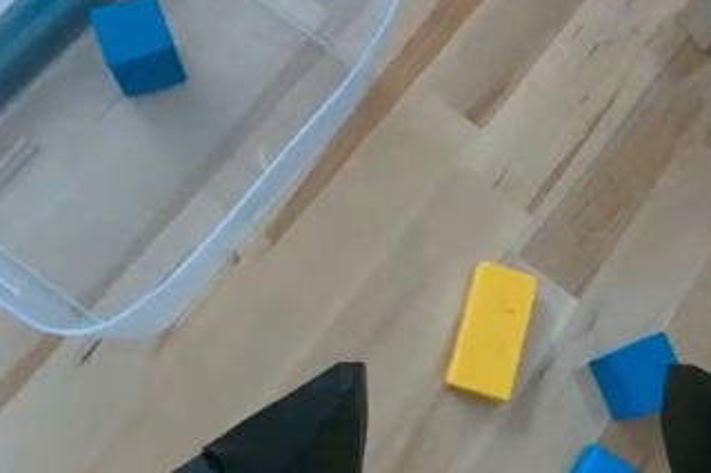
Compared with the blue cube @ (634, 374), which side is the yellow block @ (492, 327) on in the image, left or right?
left
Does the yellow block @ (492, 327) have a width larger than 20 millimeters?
Yes
